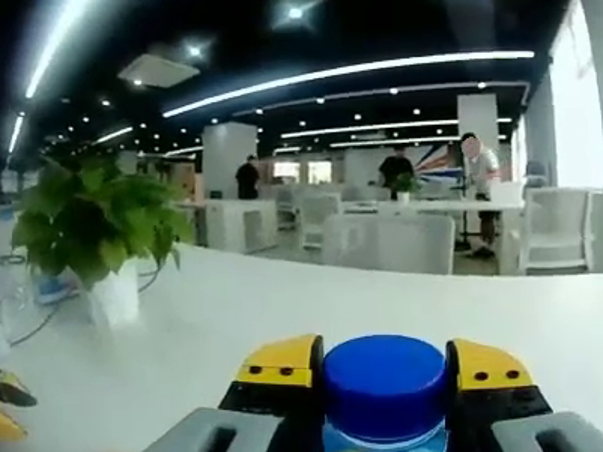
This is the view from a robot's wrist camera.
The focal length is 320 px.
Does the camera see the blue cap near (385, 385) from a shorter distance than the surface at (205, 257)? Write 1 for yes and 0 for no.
1
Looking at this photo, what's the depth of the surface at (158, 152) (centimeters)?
545.8 centimeters.
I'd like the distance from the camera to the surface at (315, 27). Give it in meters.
Its depth is about 2.915 meters.
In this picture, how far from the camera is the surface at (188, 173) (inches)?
About 218.6 inches.
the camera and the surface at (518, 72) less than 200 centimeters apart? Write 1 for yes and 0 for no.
0
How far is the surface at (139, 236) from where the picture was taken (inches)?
About 19.3 inches from the camera.
